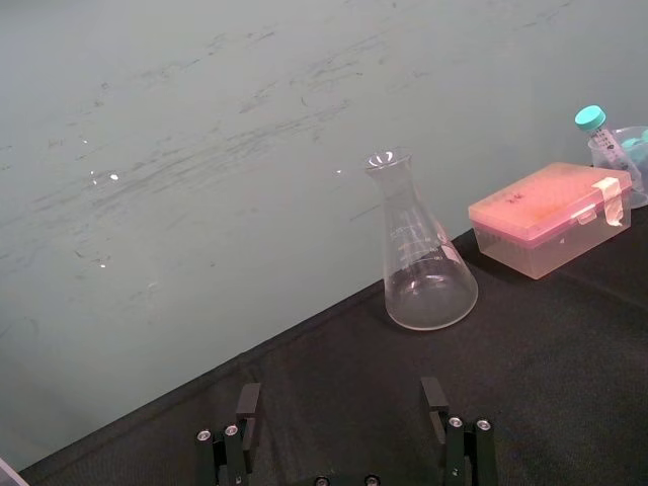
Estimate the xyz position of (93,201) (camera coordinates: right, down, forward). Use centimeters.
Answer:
(-31.4, -5.5, 53.5)

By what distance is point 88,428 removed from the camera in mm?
631

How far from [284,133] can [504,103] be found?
1.238 ft

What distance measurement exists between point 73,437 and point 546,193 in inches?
29.21

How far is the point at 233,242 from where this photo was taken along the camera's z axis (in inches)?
23.91

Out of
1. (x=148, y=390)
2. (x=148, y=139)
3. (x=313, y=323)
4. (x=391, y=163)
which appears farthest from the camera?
(x=148, y=390)

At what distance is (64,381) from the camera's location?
1.960 ft

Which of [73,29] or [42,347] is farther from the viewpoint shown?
[42,347]

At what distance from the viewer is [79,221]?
1.763 feet

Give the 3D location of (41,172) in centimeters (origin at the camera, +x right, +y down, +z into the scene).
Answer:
(-36.7, -9.0, 50.9)

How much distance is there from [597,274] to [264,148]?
1.432ft

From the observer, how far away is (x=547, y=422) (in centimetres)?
22.0

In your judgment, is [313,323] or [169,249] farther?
[169,249]

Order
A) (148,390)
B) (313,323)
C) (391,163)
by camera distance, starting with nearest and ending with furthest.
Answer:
1. (391,163)
2. (313,323)
3. (148,390)

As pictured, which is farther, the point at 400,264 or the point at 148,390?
the point at 148,390

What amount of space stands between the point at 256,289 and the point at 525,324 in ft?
1.424

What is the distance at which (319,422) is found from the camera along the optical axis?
29.3 centimetres

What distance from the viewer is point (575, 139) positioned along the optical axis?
722mm

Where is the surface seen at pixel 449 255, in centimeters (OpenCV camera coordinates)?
(9.9, 1.0, 32.7)

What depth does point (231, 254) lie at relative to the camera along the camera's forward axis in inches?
24.09

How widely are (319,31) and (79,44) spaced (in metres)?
0.305

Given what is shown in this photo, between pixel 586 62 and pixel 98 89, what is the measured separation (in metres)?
0.767

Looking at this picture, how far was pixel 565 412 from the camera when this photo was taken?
0.722 feet
